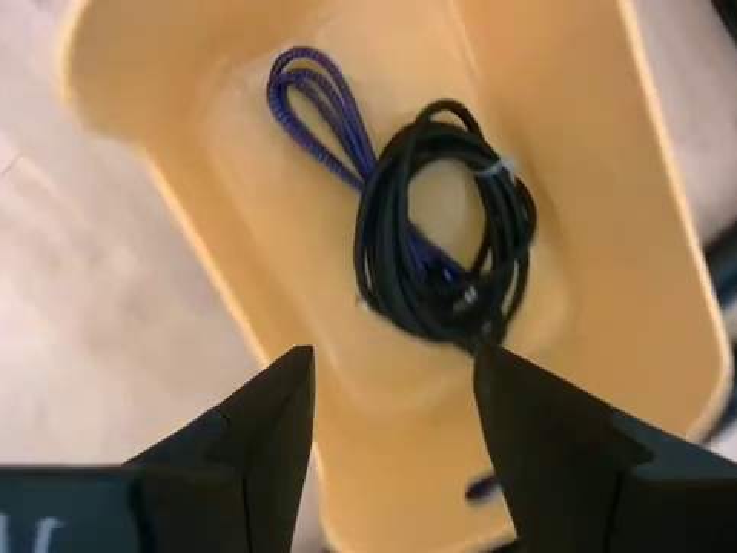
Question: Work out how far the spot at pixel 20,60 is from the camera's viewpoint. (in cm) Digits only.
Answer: 18.5

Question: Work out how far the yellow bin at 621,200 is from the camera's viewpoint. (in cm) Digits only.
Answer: 16.9

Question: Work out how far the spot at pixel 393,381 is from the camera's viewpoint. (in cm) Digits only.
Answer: 23.2

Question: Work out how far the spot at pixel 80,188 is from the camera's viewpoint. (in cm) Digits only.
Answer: 19.8

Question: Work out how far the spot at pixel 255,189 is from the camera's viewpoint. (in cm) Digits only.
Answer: 20.5

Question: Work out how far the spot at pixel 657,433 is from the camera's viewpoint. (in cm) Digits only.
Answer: 6.7

